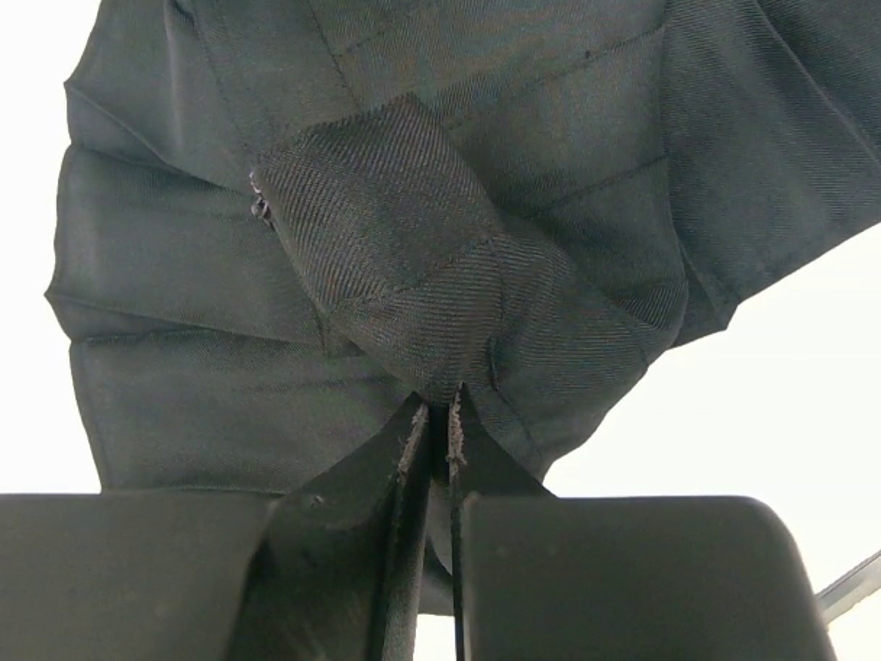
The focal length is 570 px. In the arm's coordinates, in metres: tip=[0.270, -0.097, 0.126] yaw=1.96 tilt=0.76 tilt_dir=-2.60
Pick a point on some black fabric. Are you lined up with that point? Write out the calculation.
Black fabric: at (532, 180)
Where the gripper would land, going straight down: (490, 330)
Error right in the picture ≈ 0.019 m
Error up in the picture ≈ 0.063 m
Picture right, in the arm's axes = (cos(yaw), sin(yaw)) = (cos(1.96), sin(1.96)) = (-0.379, 0.925)
Picture up, in the arm's axes = (-sin(yaw), cos(yaw)) = (-0.925, -0.379)
Move = error right × picture right + error up × picture up = 0.019 × (-0.379, 0.925) + 0.063 × (-0.925, -0.379) = (-0.065, -0.006) m
Goal = tip + move = (0.270, -0.097) + (-0.065, -0.006) = (0.205, -0.103) m
Distance to move = √((-0.065)² + (-0.006)²) = 0.065 m
Lined up (within 0.02 m)? 0.065 ≥ 0.02, so no
